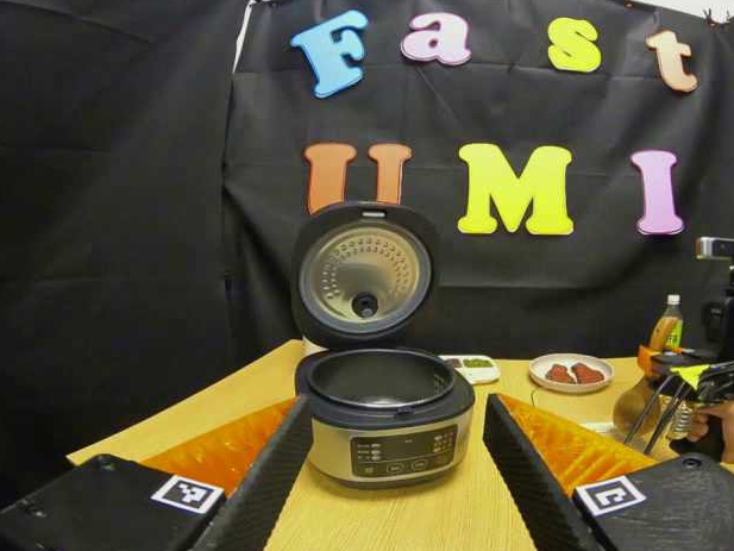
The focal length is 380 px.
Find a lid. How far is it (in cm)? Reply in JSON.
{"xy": [364, 261], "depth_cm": 52.1}
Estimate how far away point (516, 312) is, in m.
1.04
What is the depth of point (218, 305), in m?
1.03
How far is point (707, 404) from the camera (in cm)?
22.8
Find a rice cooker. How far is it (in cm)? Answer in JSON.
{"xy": [375, 377], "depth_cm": 49.7}
